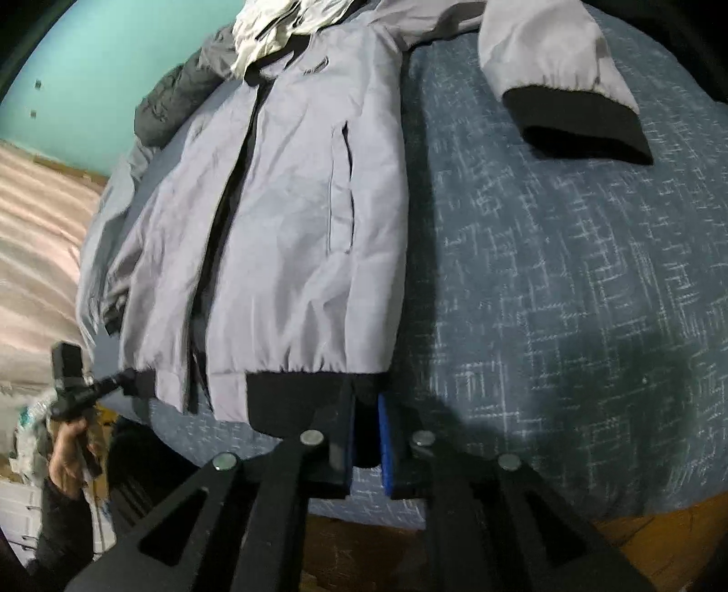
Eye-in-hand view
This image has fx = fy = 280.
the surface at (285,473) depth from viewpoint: 6 centimeters
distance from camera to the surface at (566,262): 11 centimeters
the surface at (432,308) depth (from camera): 14 centimeters
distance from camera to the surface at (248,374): 17 centimeters
